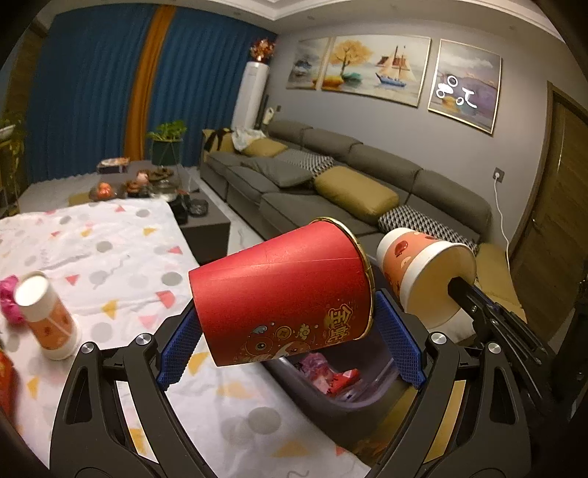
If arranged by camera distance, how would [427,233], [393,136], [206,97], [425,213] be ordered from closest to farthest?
[427,233] → [425,213] → [393,136] → [206,97]

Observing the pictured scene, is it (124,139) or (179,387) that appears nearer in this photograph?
(179,387)

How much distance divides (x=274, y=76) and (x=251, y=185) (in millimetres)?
2288

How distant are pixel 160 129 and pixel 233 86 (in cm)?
226.0

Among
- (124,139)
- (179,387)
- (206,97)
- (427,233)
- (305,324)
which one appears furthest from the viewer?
(206,97)

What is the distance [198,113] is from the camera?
2633mm

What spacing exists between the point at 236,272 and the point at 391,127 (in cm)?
206.4

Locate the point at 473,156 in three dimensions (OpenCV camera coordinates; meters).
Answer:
(1.372, -0.589, 1.191)

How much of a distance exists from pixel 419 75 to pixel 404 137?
2.073 ft

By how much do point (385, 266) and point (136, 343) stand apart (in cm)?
18.6

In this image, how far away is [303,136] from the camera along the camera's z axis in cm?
223.9

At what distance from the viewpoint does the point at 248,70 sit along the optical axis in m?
2.504

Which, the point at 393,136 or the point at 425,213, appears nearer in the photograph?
the point at 425,213

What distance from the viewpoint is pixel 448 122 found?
128.3 cm

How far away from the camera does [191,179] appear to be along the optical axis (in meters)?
1.349

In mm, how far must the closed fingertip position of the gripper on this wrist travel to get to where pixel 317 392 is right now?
93

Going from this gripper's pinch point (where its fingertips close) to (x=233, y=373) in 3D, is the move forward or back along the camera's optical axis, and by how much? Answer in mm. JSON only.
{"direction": "forward", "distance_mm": 64}

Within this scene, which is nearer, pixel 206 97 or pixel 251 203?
pixel 251 203

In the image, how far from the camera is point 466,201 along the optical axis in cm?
116.9

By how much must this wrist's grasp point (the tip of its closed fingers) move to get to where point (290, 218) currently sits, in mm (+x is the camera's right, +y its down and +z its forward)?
(-4, -126, 1190)

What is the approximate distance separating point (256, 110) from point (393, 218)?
99.82 inches

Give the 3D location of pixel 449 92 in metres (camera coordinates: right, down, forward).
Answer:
(1.276, -1.148, 1.188)

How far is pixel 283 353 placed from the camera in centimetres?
10.1

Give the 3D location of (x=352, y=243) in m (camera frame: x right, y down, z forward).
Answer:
(0.031, 0.004, 0.111)

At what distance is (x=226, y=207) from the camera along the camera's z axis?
2.009 m

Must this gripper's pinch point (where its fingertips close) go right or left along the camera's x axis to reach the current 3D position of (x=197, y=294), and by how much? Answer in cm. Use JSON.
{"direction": "left", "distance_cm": 4.1}

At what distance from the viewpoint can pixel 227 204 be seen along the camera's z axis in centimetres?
205.5
